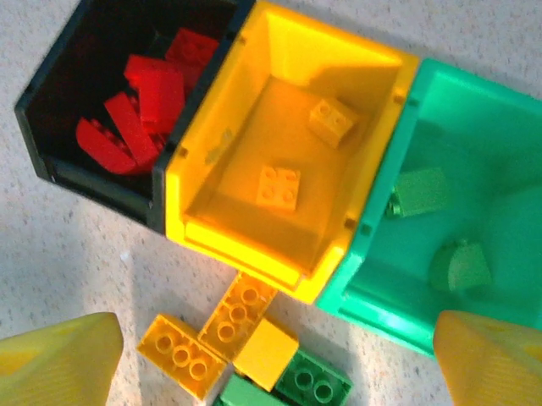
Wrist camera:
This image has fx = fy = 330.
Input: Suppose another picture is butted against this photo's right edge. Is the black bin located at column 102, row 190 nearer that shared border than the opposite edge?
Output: no
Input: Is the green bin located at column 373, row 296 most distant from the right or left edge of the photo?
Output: left
